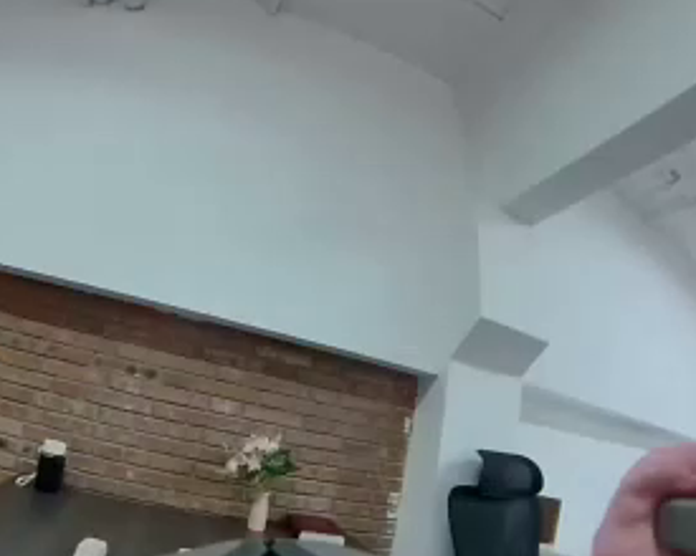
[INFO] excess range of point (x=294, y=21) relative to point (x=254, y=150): 0.38 metres
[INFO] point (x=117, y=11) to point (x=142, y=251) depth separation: 0.28 metres
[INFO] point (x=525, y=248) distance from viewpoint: 1.65 metres
